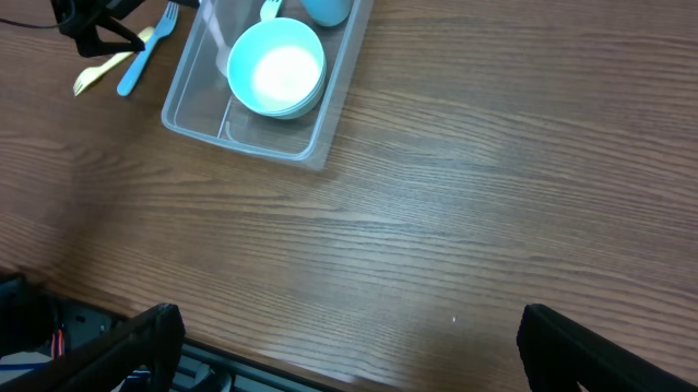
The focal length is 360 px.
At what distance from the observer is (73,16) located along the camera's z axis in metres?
0.349

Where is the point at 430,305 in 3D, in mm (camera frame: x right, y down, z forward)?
(93, 124, 405)

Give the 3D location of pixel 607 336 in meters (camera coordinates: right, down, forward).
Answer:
(0.271, 0.147, 0.370)

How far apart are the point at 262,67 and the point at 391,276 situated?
0.315 m

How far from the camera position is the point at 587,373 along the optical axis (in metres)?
0.070

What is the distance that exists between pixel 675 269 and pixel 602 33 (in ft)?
0.923

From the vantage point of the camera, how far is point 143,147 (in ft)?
1.665

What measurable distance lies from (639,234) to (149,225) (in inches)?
23.55

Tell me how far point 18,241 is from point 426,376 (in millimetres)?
605

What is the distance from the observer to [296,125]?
473mm

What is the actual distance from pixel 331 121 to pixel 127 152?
1.028 feet

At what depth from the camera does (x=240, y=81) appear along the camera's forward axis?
44.5 centimetres

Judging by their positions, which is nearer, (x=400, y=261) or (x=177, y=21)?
(x=400, y=261)

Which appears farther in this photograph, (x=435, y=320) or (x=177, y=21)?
(x=177, y=21)

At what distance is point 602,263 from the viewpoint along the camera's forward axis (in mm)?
383

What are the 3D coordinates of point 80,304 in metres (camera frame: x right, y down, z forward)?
(-0.351, 0.141, 0.455)

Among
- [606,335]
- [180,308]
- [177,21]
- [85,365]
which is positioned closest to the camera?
[85,365]

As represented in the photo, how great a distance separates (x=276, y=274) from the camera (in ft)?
1.447

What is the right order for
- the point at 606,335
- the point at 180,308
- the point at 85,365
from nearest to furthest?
the point at 85,365
the point at 606,335
the point at 180,308

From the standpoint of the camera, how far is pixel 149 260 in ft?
1.556

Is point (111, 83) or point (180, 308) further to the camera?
point (111, 83)

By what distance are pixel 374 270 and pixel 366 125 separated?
0.183 meters

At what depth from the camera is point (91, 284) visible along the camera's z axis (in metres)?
0.482
